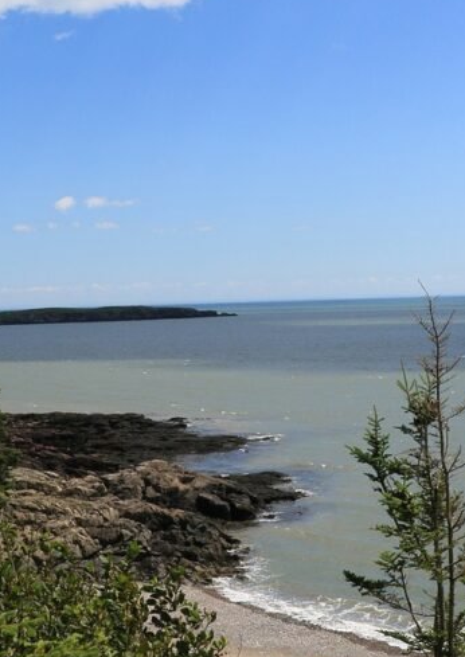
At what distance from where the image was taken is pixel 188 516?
1417 inches

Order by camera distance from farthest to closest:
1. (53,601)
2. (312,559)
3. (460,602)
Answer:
(312,559), (460,602), (53,601)

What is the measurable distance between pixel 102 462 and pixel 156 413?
20.5m

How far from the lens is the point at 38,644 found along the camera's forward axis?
235 inches

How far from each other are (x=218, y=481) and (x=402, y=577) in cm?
2995

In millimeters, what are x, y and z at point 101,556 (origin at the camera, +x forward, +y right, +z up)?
(7886, -1056, -1835)

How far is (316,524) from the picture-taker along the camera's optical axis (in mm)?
36294

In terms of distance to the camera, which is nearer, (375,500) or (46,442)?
(375,500)

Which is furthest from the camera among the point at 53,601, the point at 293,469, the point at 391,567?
the point at 293,469

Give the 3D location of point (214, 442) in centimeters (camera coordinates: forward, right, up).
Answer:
(5495, -105, -641)

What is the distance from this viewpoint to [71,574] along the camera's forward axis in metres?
7.84

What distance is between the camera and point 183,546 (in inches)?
1319

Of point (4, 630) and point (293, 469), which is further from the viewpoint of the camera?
point (293, 469)

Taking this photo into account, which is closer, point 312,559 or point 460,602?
point 460,602

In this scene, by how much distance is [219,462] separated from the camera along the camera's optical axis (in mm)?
49475

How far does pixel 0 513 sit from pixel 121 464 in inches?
1599

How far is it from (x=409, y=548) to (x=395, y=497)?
0.56 meters

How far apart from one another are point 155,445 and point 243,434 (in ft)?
21.1

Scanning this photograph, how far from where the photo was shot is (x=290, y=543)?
34.2 metres

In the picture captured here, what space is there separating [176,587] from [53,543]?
47.1 inches

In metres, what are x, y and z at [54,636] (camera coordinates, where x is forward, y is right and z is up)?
(6.92, -1.26, -2.16)

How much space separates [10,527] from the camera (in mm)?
7993

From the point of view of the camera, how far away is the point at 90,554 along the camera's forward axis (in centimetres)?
2896
